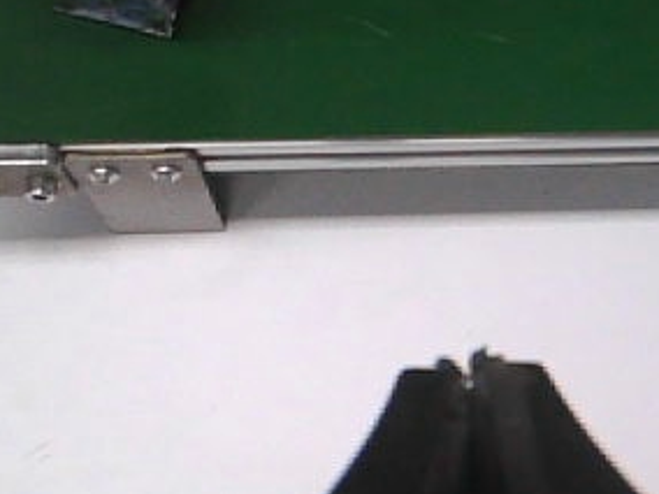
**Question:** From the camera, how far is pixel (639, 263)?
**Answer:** 351 millimetres

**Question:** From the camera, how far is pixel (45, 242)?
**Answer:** 359 millimetres

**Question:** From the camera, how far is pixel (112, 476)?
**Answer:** 340 millimetres

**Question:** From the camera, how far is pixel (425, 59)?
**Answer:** 297 millimetres

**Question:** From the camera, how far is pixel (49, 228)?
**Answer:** 360 millimetres

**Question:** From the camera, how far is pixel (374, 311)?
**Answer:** 350 millimetres

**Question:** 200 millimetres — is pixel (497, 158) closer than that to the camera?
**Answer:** no

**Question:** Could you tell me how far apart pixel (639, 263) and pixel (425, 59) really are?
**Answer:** 105 millimetres

